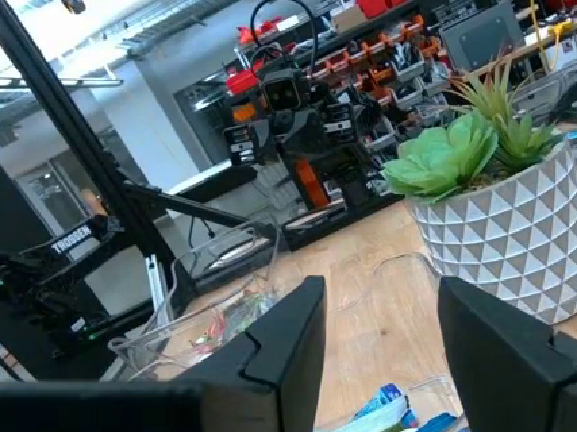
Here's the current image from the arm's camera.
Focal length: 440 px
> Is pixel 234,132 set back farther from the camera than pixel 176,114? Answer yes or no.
No
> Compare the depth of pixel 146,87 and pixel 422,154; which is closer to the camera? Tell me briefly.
Going with pixel 422,154.
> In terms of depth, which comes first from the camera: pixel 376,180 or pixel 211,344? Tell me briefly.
Pixel 211,344, it seems.
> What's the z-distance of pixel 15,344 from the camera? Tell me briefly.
Pixel 15,344 sits about 102.0 inches away.
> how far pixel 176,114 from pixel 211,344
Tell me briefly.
About 193.7 inches apart.
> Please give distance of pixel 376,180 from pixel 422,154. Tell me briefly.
Somewhere around 16.4 inches.
